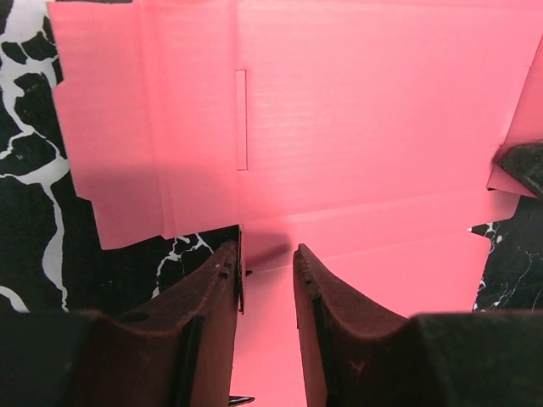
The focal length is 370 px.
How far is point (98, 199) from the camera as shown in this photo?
120 millimetres

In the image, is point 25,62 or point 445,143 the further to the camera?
point 445,143

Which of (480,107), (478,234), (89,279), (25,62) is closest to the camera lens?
(25,62)

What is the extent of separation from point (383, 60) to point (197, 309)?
0.110 metres

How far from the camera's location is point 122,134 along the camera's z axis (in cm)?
11.5

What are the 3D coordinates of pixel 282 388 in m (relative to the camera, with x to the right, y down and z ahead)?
(0.006, 0.098, 0.192)

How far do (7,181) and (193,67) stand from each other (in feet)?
0.226

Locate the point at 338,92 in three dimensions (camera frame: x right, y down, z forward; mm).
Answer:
(24, -41, 135)

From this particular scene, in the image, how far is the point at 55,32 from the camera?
98 millimetres

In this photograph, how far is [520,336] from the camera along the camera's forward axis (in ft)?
0.104

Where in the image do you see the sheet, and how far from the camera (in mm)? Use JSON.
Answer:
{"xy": [361, 111], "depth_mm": 141}

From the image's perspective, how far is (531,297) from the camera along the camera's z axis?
0.786ft

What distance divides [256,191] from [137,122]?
0.161ft

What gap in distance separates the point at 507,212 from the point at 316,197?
11.8 cm

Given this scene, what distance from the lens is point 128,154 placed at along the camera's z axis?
118mm

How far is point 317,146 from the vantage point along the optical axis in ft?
0.463

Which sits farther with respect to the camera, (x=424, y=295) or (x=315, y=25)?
(x=424, y=295)

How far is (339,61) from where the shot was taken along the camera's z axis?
0.130 metres
